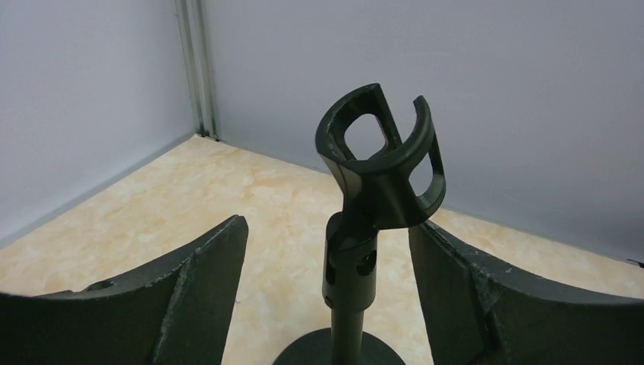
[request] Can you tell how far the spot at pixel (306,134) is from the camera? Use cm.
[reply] 51.5 centimetres
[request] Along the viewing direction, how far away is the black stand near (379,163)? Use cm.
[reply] 10.1 centimetres
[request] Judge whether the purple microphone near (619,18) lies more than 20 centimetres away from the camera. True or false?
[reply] purple microphone not visible
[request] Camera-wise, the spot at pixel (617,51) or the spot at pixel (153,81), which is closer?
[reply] the spot at pixel (617,51)
